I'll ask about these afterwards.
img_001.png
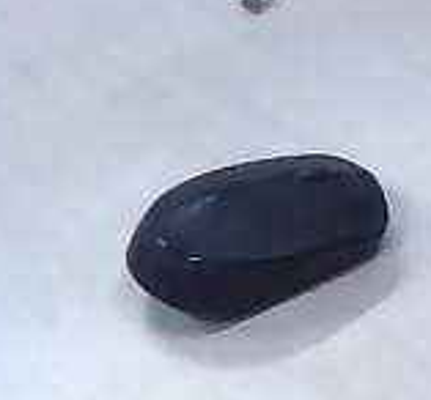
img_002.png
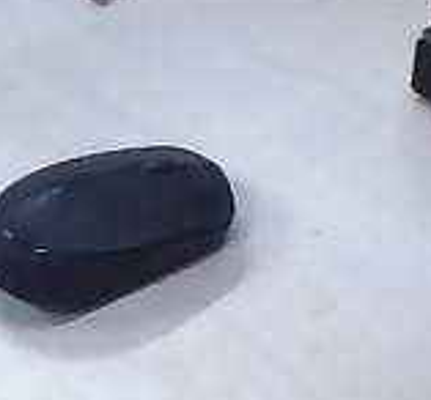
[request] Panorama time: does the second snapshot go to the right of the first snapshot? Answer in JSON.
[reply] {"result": "yes"}
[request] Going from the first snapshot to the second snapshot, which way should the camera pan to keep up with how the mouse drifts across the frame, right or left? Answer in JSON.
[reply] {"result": "left"}
